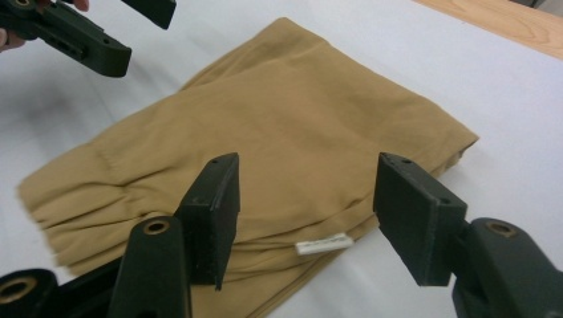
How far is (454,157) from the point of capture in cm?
16.5

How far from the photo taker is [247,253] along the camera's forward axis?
0.151m

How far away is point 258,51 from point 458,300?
20.7 centimetres

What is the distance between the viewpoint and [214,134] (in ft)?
0.624

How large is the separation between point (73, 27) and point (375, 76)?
0.185 meters

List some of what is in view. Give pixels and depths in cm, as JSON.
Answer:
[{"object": "cloth", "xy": [279, 133], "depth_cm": 18.8}, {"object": "small white label", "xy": [323, 243], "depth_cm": 15.1}]

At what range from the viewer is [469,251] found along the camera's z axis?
65 millimetres

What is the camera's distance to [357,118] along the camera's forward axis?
18.8 cm

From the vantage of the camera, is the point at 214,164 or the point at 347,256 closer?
the point at 214,164

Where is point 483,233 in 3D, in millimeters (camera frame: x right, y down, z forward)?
(45, 17, 63)

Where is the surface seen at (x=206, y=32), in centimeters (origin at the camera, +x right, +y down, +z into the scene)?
(-7.7, -13.1, 29.7)

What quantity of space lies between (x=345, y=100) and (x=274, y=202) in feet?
0.284

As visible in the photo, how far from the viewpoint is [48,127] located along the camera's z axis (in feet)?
0.785

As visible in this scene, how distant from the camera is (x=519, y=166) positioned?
0.589 ft

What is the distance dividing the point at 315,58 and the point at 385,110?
0.225 feet

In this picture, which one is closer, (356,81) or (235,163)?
(235,163)

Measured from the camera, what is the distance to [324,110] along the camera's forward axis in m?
0.195

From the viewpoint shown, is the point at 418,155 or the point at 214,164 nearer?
the point at 214,164
